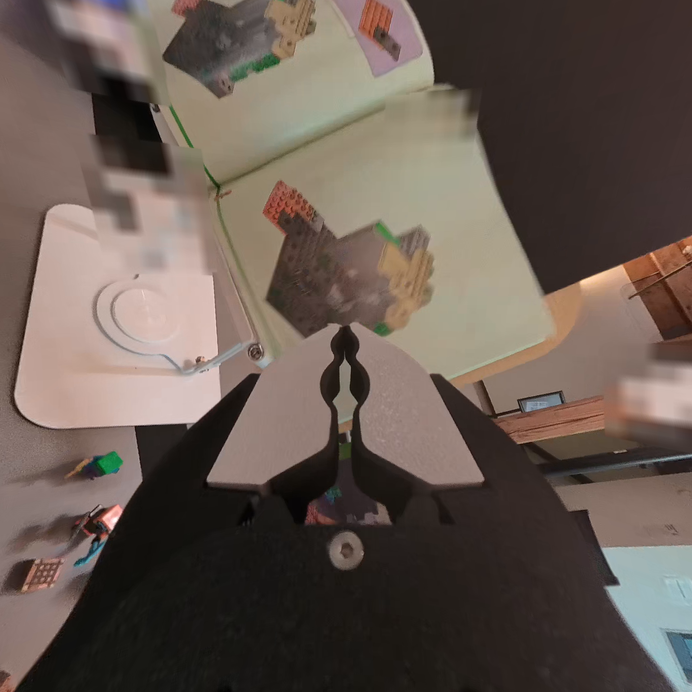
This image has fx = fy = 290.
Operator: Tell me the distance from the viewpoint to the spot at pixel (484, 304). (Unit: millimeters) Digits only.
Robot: 194
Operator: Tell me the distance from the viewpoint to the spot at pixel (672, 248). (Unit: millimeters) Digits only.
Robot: 4354
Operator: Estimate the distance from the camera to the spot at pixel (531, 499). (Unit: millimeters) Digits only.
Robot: 61
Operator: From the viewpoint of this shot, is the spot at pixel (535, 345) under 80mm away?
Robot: No
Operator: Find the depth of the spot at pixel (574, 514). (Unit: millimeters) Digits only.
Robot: 1884
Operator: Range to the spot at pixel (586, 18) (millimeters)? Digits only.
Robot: 195
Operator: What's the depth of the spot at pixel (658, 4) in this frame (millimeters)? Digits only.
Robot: 192
